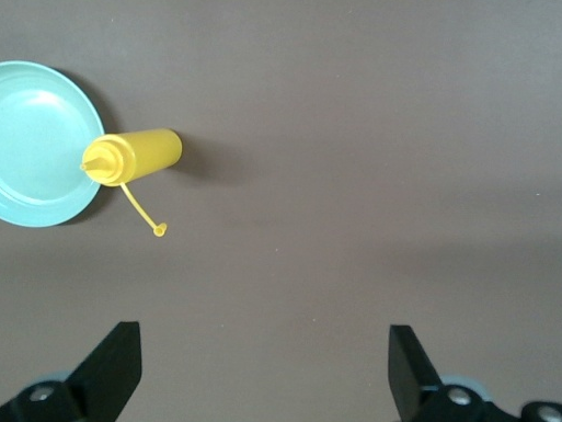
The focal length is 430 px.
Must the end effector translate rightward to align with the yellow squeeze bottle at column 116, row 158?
No
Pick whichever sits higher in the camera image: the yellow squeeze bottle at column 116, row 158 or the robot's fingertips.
The yellow squeeze bottle at column 116, row 158 is higher in the camera image.
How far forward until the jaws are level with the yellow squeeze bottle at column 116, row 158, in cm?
21.8 cm from the fingertips.
